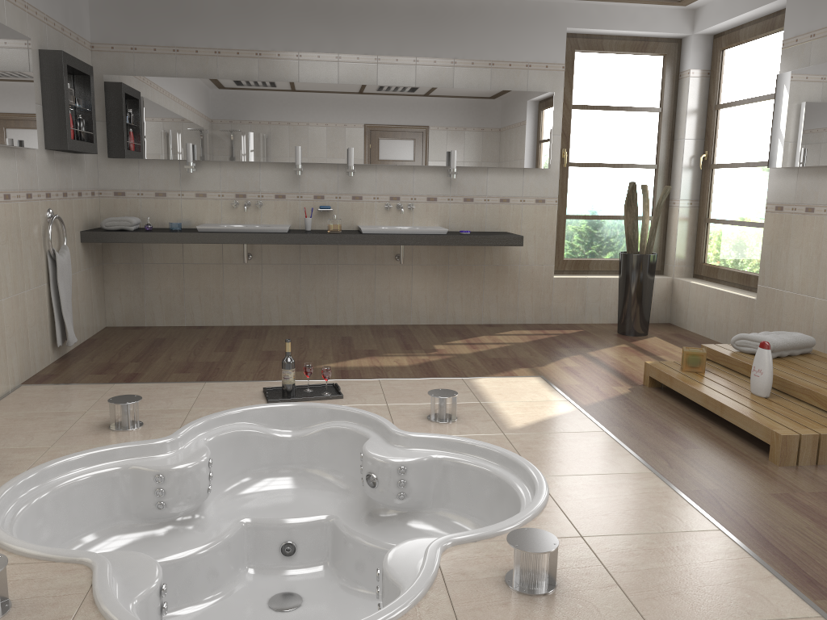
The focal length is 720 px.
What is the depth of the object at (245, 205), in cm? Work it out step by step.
Endpoints: (232, 205), (263, 204)
Actual span: about 23.9 cm
Span in pixels = sqrt((263 - 232)^2 + (205 - 204)^2) = 31 px
Distance from the camera = focal length * actual span / span in pixels = 720 * 23.9 / 31 = 555.1 cm
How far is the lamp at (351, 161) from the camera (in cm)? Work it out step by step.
Endpoints: (350, 147), (350, 176)
Actual span: about 22.9 cm
Span in pixels = 176 - 147 = 29 px
Distance from the camera = focal length * actual span / span in pixels = 720 * 22.9 / 29 = 568.6 cm
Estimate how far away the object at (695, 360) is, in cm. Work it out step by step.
Endpoints: (702, 346), (702, 375)
Actual span: about 16.1 cm
Span in pixels = 375 - 346 = 29 px
Distance from the camera = focal length * actual span / span in pixels = 720 * 16.1 / 29 = 399.7 cm
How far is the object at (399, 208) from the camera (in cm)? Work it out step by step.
Endpoints: (384, 206), (415, 207)
Actual span: about 24.4 cm
Span in pixels = sqrt((415 - 384)^2 + (207 - 206)^2) = 31 px
Distance from the camera = focal length * actual span / span in pixels = 720 * 24.4 / 31 = 566.7 cm
